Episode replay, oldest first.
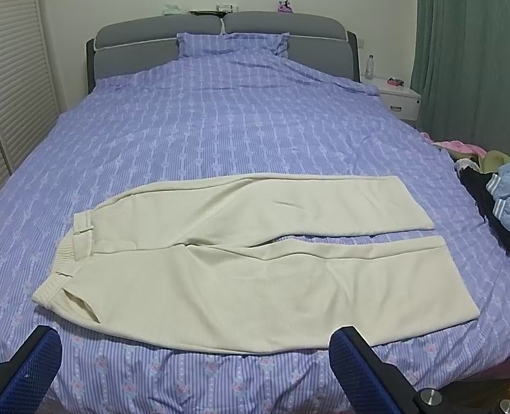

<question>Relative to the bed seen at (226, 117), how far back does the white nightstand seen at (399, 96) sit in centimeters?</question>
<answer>105 cm.</answer>
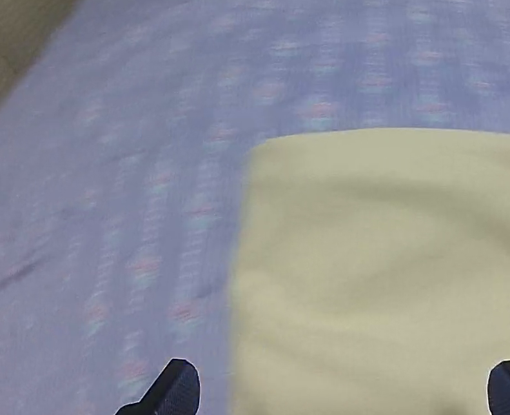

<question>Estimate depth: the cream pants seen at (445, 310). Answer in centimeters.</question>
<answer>21 cm.</answer>
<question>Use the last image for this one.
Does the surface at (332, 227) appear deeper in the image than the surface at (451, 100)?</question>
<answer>Nope.</answer>
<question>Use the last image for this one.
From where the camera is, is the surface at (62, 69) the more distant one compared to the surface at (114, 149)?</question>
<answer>Yep.</answer>
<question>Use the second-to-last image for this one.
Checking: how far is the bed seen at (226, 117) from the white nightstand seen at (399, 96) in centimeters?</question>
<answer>174 cm.</answer>
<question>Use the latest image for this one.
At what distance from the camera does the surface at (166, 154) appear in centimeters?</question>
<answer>39 cm.</answer>
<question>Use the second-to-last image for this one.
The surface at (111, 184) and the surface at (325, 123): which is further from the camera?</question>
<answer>The surface at (325, 123).</answer>
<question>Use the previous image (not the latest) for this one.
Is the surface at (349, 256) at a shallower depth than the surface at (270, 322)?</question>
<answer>Nope.</answer>
